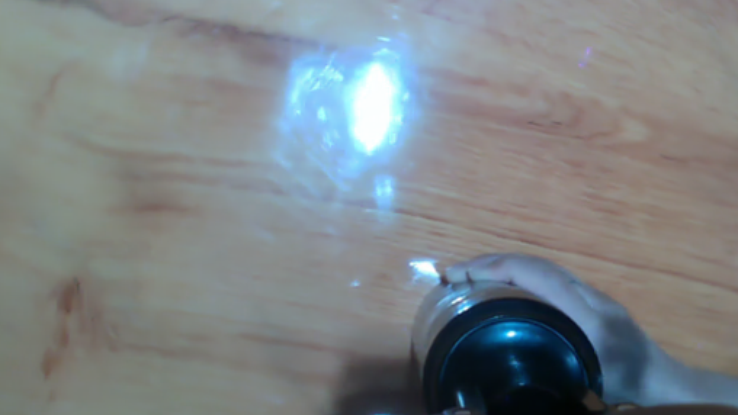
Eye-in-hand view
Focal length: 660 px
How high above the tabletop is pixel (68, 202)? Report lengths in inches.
0.0 inches
